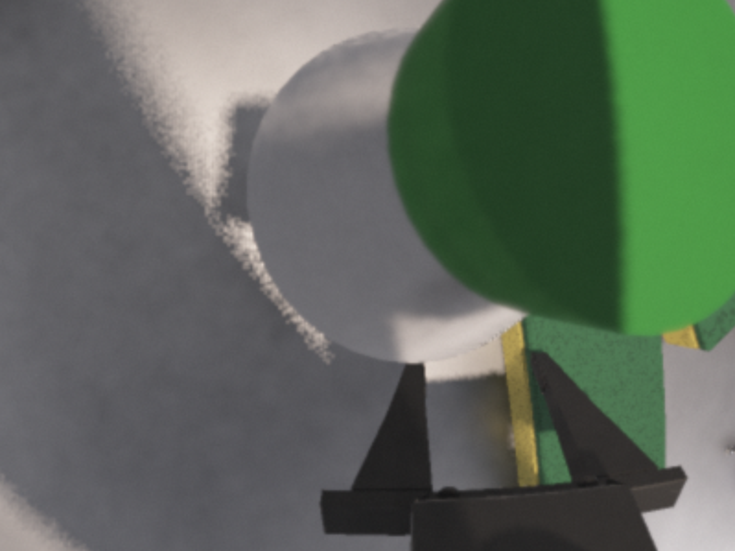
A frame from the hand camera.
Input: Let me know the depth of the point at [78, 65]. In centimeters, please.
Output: 17 cm
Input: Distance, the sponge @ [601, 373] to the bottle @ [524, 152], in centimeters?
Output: 19 cm
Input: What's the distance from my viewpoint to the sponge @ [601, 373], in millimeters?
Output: 189 mm
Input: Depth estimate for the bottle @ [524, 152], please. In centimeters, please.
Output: 3 cm
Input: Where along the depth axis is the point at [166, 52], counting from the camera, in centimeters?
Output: 18 cm
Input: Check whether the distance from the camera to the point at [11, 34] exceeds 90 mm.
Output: yes
